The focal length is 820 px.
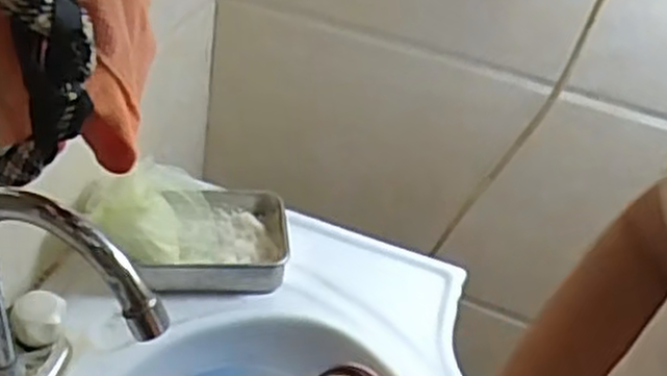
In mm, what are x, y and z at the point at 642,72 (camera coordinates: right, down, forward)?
(279, -107, 782)

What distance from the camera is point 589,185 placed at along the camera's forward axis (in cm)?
96.1

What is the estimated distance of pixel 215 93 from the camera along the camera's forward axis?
0.94 meters

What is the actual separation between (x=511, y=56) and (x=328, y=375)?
0.35 meters

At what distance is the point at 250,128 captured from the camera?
3.247ft

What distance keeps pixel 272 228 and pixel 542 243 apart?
375mm

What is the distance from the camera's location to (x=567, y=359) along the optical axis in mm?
375

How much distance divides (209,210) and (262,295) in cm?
9.9

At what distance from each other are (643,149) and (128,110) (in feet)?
2.24

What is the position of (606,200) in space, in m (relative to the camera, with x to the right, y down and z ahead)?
(0.306, 0.012, 0.979)

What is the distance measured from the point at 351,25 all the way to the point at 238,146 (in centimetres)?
24.8

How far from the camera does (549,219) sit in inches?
38.32

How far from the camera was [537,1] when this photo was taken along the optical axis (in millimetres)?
746

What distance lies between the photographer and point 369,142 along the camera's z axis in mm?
993

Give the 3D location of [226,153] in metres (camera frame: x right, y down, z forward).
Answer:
(-0.135, -0.044, 1.007)

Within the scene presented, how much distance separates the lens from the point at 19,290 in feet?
2.26

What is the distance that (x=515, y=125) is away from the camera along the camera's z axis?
848 millimetres
